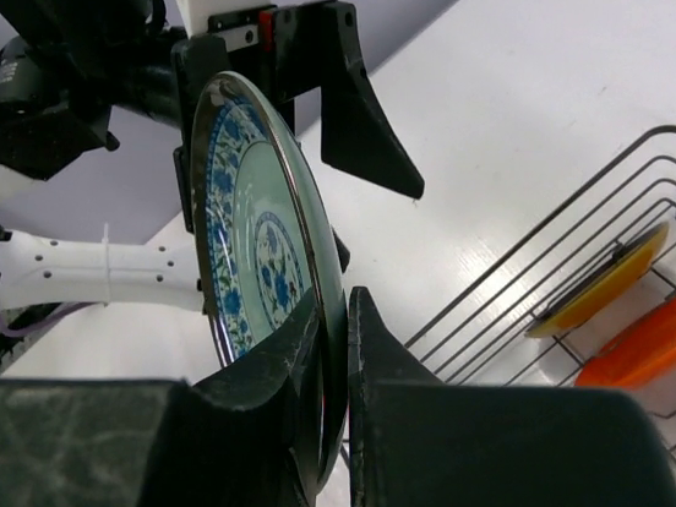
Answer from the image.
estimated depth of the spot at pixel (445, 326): 52.9 centimetres
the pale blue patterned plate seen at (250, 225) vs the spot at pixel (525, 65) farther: the spot at pixel (525, 65)
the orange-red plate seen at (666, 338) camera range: 33.6 centimetres
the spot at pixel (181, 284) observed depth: 51.0 centimetres
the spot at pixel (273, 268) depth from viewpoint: 19.5 centimetres
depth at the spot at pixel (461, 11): 71.2 centimetres
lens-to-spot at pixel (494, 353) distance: 48.7 centimetres
